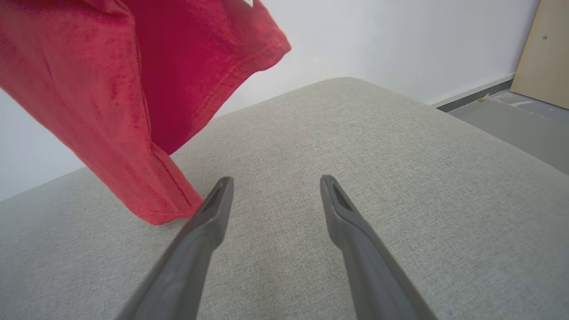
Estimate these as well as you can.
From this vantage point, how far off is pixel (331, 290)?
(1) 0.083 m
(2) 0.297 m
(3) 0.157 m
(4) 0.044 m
3
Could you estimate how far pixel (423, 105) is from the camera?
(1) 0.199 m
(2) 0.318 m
2
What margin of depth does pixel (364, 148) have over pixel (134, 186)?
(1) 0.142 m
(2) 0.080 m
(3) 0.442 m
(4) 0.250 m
2
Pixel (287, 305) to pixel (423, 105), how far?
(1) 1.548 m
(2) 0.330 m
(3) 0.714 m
2
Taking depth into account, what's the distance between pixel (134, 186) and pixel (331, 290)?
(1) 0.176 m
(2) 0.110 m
1
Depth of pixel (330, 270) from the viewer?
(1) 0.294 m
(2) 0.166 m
2
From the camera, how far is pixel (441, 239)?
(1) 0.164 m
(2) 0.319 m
1
